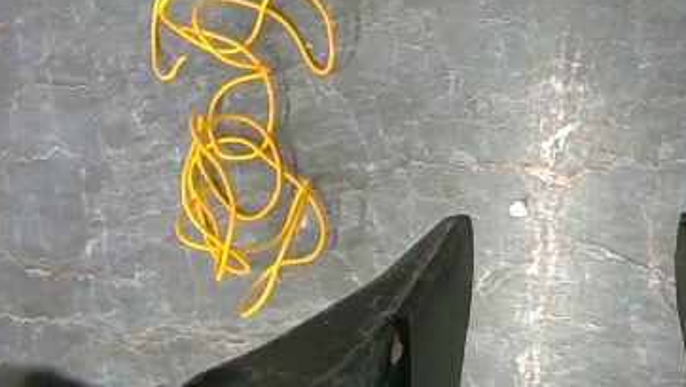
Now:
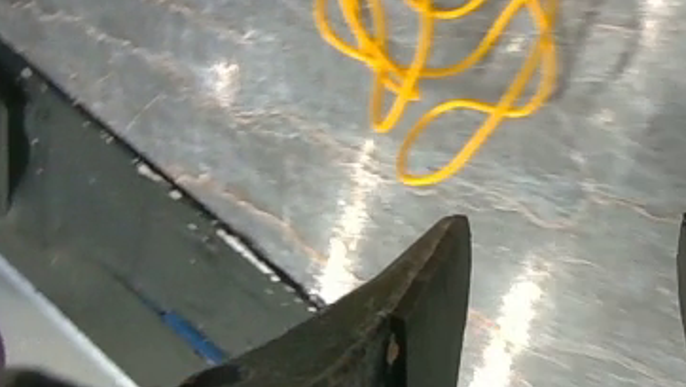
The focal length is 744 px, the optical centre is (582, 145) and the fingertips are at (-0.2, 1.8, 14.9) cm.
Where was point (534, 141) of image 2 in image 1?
[327, 277]
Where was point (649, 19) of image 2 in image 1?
[369, 181]
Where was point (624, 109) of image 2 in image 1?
[371, 236]
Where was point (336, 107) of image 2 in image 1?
[203, 304]
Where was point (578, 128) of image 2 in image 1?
[349, 258]
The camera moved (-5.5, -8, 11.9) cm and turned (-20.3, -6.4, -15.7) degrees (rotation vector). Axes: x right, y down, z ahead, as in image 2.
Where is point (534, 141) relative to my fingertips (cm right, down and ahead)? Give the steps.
Same point in image 1: (327, 277)
Lens distortion: small
Corrected for the turn = (327, 277) rotated by (20.3, 6.4, 15.7) degrees = (424, -48)
Disparity in y = -48 - 141 = -189 px
Pixels from centre = -48 - 145 = -193 px
Depth = (focal length × move down - pixels from centre × move ahead) / disparity = (744 × (-8) - (-193) × 11.9) / (-189) = (-5952 - (-2296.7)) / (-189) = -3655.3 / (-189) = 19.3 cm
Right of the camera = (x - centre x) × depth / focal length = (534 - 582) × 19.3 / 744 = -1.2 cm
Down from the camera = (y - centre y) × depth / focal length = (141 - 145) × 19.3 / 744 = -0.1 cm
Offset = (right, down, depth) - fingertips = (-1.2, -0.1, 19.3) - (-0.2, 1.8, 14.9) = (-1.0, -1.9, 4.4) cm
Is that point where the fingertips would close? no
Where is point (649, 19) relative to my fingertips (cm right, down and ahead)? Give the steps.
Same point in image 1: (369, 181)
Lens distortion: small
Corrected for the turn = (369, 181) rotated by (20.3, 6.4, 15.7) degrees = (482, -135)
Disparity in x = 482 - 649 = -167 px
Pixels from centre = 482 - 582 = -100 px
Depth = (focal length × move right - pixels from centre × move ahead) / disparity = (744 × (-5.5) - (-100) × 11.9) / (-167) = (-4092 - (-1190)) / (-167) = -2902 / (-167) = 17.4 cm
Right of the camera = (x - centre x) × depth / focal length = (649 - 582) × 17.4 / 744 = 1.6 cm
Down from the camera = (y - centre y) × depth / focal length = (19 - 145) × 17.4 / 744 = -2.9 cm
Offset = (right, down, depth) - fingertips = (1.6, -2.9, 17.4) - (-0.2, 1.8, 14.9) = (1.8, -4.7, 2.5) cm
Is that point where the fingertips would close? no
